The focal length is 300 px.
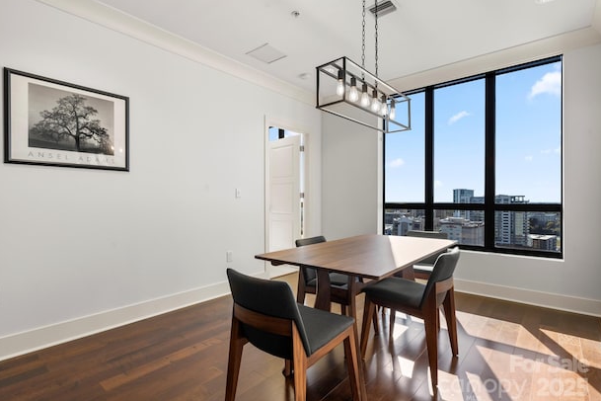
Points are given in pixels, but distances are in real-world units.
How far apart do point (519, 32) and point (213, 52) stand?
3084mm

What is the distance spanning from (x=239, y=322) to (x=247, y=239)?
236 cm

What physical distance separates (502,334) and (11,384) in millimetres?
3452

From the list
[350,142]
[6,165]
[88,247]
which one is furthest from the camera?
[350,142]

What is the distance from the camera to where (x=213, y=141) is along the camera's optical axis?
3.44 metres

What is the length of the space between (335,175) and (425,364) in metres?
3.20

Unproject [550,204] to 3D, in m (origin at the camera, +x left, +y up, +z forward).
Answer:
(-2.67, -0.05, 3.30)

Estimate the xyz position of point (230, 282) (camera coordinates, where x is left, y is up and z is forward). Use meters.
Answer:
(0.34, -0.40, 1.48)

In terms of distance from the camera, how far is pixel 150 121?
289 centimetres

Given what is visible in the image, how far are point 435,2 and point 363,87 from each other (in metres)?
1.08

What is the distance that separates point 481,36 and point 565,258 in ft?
7.79

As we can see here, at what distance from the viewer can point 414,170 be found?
13.9ft

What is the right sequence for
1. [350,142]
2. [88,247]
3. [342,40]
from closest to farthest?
[88,247] < [342,40] < [350,142]

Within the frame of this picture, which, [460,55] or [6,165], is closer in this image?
[6,165]

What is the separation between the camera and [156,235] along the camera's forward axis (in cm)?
294

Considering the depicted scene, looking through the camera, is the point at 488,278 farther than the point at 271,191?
No

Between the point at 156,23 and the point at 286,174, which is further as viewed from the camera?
the point at 286,174

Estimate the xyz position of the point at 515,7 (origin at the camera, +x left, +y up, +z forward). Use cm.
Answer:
(-181, 162, 260)

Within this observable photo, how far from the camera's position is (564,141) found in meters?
3.10

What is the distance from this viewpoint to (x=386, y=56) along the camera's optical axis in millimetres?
3508

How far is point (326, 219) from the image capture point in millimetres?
4935

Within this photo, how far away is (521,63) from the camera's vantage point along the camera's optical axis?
3.41 meters

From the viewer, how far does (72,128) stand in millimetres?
2394
